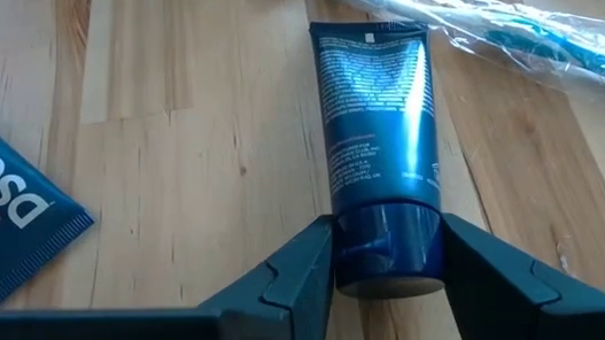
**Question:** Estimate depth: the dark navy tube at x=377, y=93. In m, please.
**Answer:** 0.112 m

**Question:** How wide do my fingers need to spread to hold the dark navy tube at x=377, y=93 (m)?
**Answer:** 0.031 m

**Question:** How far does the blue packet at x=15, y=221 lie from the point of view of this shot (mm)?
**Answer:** 111 mm

